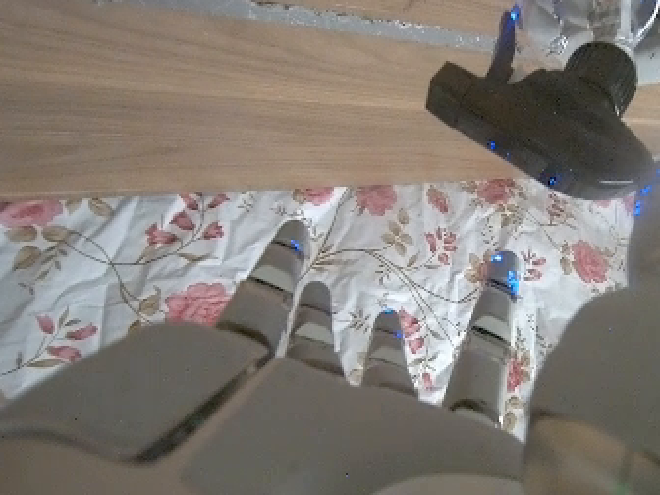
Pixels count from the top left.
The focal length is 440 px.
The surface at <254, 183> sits 58 cm from the camera.
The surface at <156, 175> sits 53 cm from the camera.
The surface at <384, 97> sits 47 cm from the camera.
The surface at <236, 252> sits 57 cm from the camera.
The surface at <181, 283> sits 54 cm from the camera.
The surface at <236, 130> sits 48 cm from the camera.
